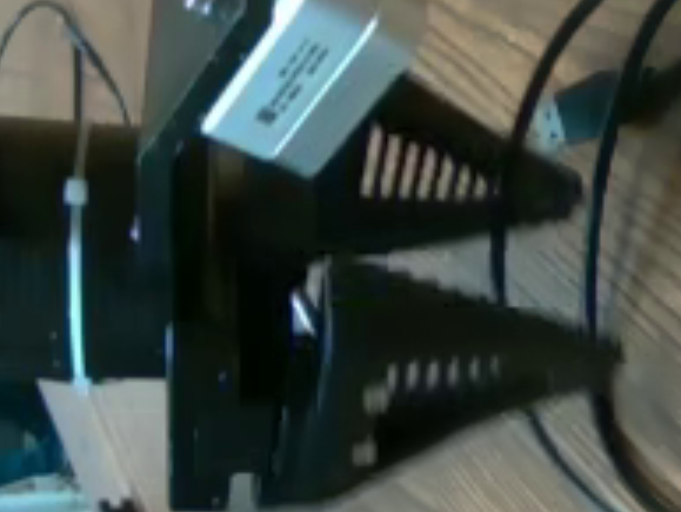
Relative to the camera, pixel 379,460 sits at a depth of 26.5 cm.
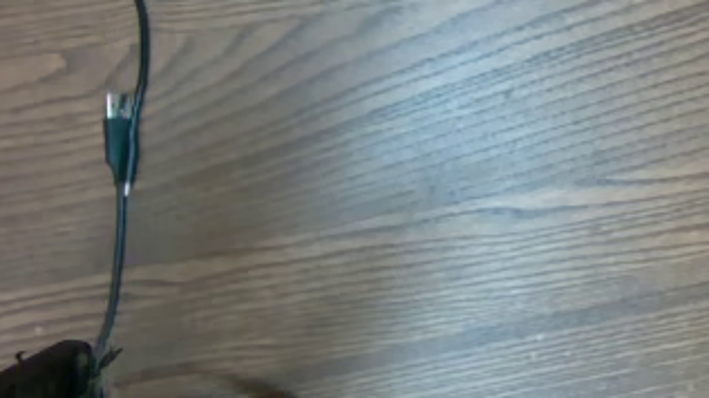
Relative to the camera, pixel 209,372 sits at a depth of 42.3 cm.
